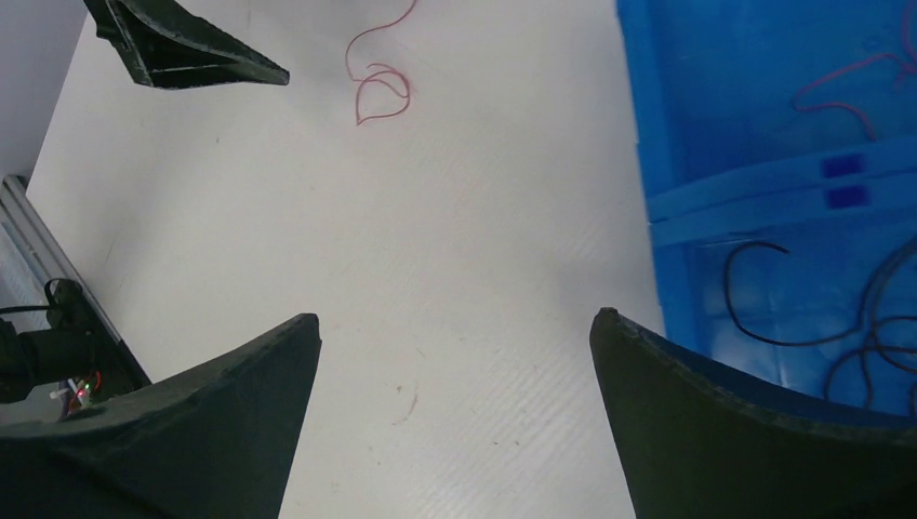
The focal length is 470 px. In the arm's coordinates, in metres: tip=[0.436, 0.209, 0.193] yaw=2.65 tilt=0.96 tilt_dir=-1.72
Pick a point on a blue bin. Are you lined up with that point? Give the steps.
Blue bin: pixel (769, 173)
Where the gripper would land if it went straight down: (568, 283)
Error right in the picture ≈ 0.095 m
Error up in the picture ≈ 0.047 m
Picture right, in the arm's axes = (cos(yaw), sin(yaw)) = (cos(2.65), sin(2.65)) = (-0.882, 0.472)
Picture up, in the arm's axes = (-sin(yaw), cos(yaw)) = (-0.472, -0.882)
Move = error right * picture right + error up * picture up = 0.095 * (-0.882, 0.472) + 0.047 * (-0.472, -0.882) = (-0.106, 0.003) m
Target = tip + move = (0.436, 0.209) + (-0.106, 0.003) = (0.330, 0.212) m
Length of the move = sqrt((-0.106)^2 + 0.003^2) = 0.106 m
Lined up (within 0.02 m)? 0.106 >= 0.02, so no
